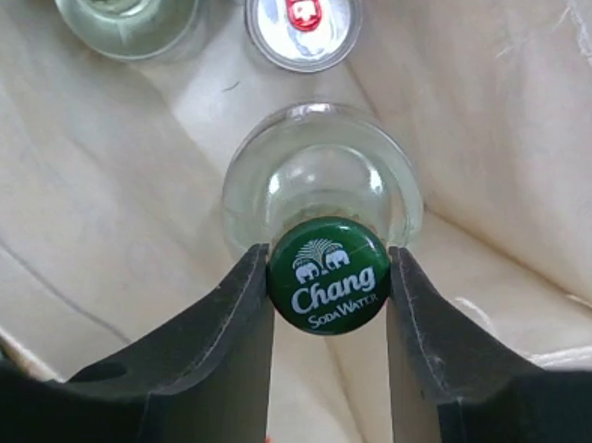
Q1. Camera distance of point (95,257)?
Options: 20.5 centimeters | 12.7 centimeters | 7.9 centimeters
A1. 20.5 centimeters

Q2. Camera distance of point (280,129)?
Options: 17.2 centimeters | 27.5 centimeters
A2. 17.2 centimeters

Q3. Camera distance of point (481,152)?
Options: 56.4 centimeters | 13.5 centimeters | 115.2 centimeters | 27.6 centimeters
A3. 27.6 centimeters

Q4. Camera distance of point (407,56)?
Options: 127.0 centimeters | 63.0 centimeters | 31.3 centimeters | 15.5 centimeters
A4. 31.3 centimeters

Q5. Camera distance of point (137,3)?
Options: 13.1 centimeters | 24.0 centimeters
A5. 24.0 centimeters

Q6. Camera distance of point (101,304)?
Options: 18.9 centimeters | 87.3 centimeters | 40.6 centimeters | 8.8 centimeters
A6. 18.9 centimeters

